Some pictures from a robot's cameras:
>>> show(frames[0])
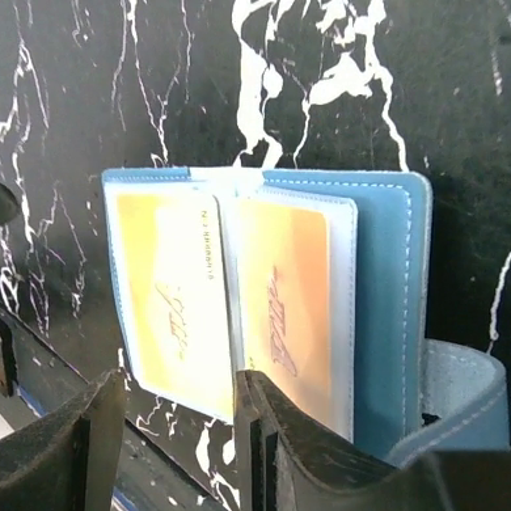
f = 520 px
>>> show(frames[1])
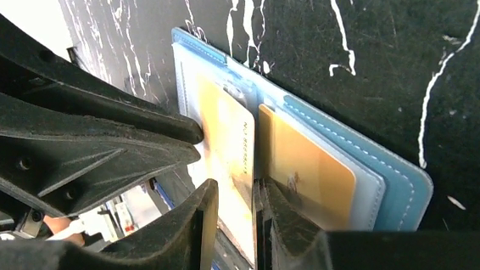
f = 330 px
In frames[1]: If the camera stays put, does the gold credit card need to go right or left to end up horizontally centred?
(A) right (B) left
B

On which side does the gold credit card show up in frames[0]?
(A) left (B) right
A

